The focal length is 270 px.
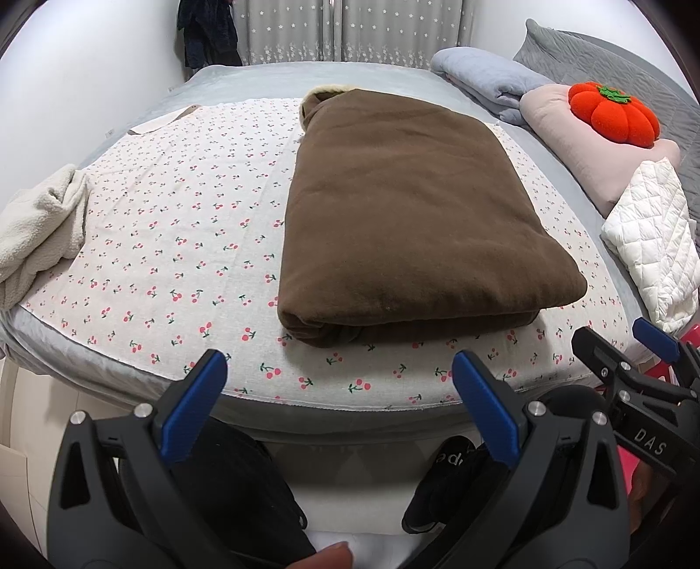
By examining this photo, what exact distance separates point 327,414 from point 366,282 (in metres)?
0.116

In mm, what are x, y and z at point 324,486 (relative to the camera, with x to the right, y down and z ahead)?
(-33, 502, 518)

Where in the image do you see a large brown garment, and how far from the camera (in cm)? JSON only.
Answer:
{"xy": [407, 210], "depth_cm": 21.0}

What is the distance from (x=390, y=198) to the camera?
0.221 m

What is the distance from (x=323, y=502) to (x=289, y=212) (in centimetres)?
65.3

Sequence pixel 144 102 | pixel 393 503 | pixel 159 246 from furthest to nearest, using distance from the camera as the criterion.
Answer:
pixel 144 102 > pixel 393 503 > pixel 159 246

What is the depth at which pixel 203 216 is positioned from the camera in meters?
0.324

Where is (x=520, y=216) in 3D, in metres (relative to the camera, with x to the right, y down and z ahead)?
(0.171, -0.060, 0.206)

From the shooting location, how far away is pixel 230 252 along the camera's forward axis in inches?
11.23

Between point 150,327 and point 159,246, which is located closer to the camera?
point 150,327

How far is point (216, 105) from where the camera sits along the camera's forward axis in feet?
2.092

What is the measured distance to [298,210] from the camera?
9.51 inches

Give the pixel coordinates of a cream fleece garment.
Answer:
[40,228]

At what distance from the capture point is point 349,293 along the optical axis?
7.08 inches

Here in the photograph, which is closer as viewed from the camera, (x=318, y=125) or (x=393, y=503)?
(x=318, y=125)

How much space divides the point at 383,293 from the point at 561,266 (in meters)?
0.164

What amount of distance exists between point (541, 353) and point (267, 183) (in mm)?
407

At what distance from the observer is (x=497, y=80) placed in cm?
63.7

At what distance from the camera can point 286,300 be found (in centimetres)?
19.1
